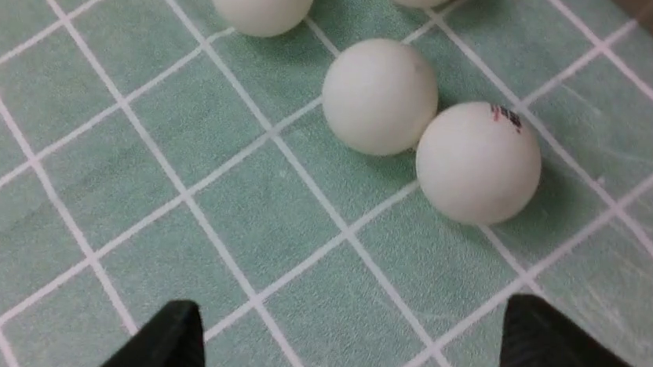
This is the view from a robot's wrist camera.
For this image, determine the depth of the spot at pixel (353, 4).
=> Estimated at 28 centimetres.
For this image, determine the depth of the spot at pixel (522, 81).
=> Estimated at 27 centimetres.
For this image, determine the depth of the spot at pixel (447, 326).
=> Estimated at 24 centimetres.
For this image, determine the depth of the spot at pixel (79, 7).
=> Estimated at 29 centimetres.
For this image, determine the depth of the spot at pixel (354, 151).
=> Estimated at 26 centimetres.
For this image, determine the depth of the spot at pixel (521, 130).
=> Estimated at 22 centimetres.
